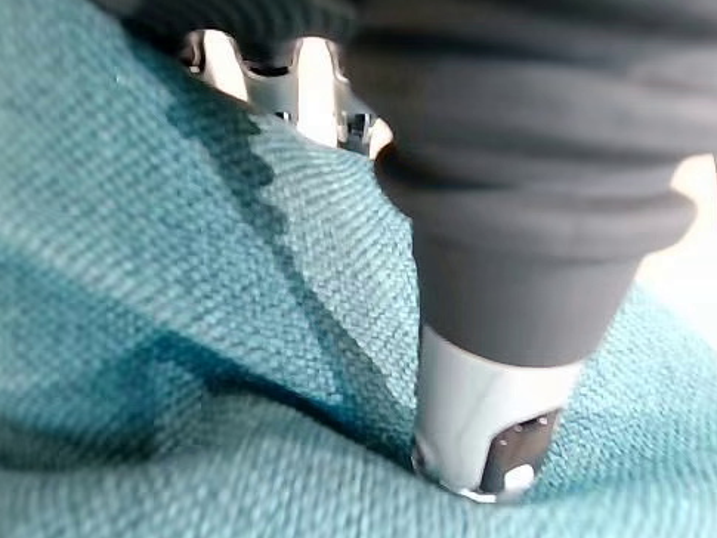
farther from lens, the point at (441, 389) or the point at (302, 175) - The point at (302, 175)
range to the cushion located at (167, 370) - 8.8 cm
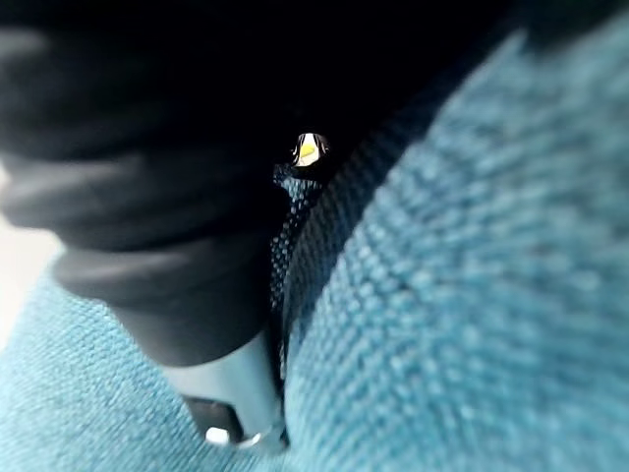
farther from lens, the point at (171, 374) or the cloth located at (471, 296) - The point at (171, 374)
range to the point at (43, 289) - 13.7 cm
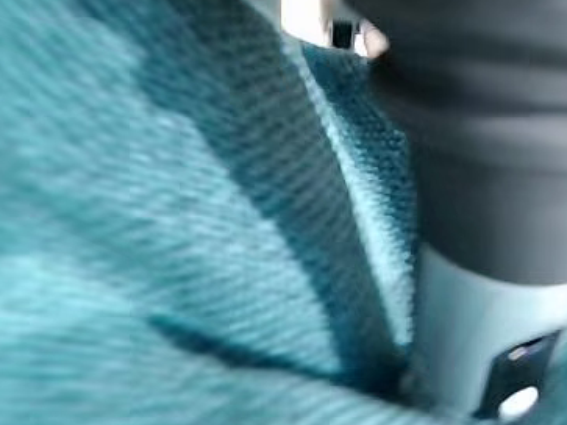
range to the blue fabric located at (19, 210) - 7.0 cm
